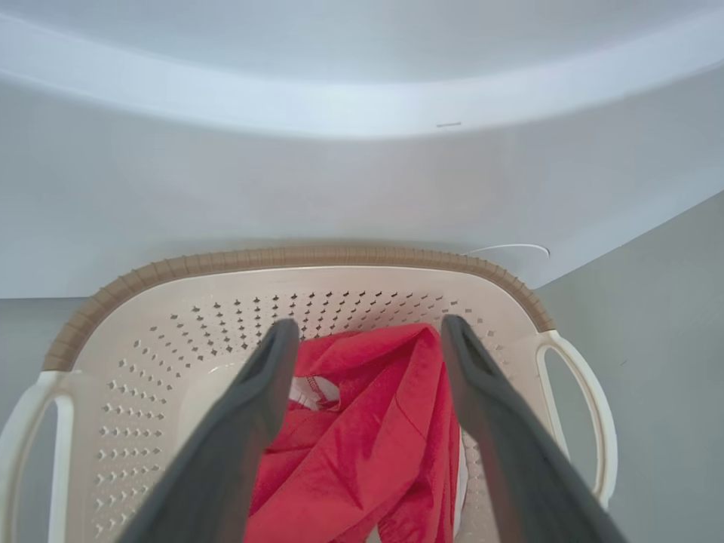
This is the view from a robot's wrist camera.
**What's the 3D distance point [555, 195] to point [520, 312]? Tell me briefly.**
Best guess: 0.101 m.

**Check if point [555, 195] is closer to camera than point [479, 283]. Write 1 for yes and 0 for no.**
1

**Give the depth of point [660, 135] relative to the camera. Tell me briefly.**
Somewhere near 0.164 m.

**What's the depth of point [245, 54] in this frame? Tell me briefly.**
Roughly 0.148 m from the viewpoint.

